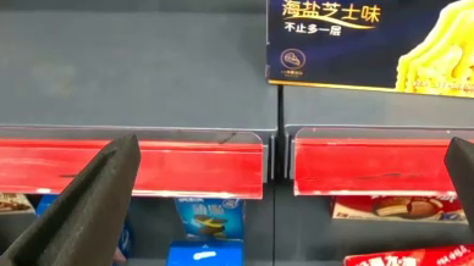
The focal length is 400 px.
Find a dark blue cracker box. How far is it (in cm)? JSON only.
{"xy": [213, 216], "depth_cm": 60.5}
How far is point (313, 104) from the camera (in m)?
0.272
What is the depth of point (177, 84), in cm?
29.1
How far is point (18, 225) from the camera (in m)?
0.669
